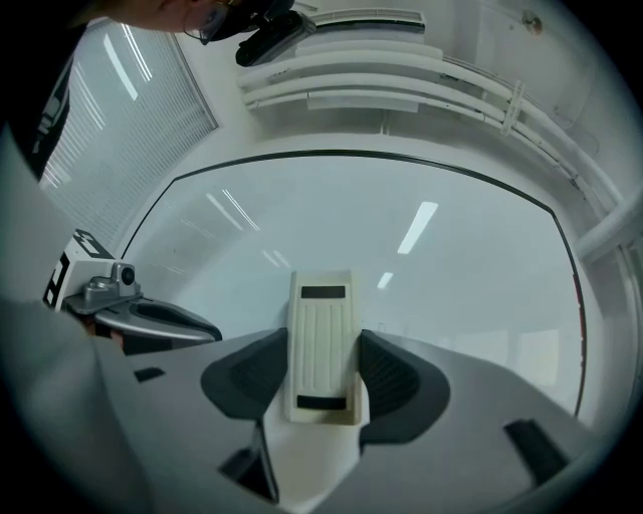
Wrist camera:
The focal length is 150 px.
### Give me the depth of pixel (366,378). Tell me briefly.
7.5 centimetres, roughly.

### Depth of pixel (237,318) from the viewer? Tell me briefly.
Roughly 15.0 centimetres.

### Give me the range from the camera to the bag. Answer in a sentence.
I don't see the bag anywhere in the frame.

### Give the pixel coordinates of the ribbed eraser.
(323,322)

